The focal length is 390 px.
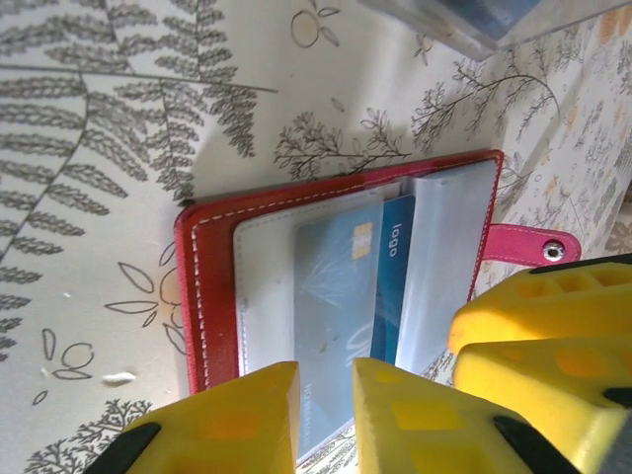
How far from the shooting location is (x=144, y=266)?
82 mm

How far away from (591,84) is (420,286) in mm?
218

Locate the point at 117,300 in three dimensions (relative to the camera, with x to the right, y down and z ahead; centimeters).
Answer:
(-4.2, 1.3, 8.0)

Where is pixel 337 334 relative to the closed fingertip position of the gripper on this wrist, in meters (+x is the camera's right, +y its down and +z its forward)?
(0.004, -0.003, 0.030)

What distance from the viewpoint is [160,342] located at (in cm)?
9.1

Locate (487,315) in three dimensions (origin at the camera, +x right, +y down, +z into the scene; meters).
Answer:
(0.054, 0.025, 0.123)

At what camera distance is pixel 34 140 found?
0.203ft

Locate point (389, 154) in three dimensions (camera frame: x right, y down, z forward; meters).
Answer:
(0.023, -0.028, 0.128)

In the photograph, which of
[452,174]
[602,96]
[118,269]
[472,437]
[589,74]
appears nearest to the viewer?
[472,437]

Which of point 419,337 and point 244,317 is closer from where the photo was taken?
point 244,317

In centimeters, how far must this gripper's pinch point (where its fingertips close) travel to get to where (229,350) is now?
2.6

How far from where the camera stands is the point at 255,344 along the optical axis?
10.2 cm

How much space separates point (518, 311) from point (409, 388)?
0.065 metres

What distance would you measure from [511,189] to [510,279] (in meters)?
0.098

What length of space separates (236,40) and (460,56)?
9.4cm

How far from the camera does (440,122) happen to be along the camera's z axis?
0.472 feet

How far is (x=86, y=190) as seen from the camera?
0.228 ft

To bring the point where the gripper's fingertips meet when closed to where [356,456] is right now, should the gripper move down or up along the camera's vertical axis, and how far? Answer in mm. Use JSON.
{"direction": "down", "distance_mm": 74}

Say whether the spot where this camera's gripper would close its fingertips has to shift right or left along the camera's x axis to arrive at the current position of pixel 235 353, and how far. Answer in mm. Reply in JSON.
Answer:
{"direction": "left", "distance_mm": 24}

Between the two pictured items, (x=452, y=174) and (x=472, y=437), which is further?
(x=452, y=174)

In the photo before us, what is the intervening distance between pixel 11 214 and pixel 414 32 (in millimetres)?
114

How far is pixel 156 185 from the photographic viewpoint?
78mm

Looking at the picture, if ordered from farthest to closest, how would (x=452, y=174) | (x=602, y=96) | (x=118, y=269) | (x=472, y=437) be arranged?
(x=602, y=96), (x=452, y=174), (x=118, y=269), (x=472, y=437)

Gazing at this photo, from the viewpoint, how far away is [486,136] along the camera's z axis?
0.174m

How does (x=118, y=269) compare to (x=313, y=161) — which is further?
(x=313, y=161)

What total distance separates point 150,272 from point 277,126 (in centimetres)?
4.5

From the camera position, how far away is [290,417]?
7.5 centimetres
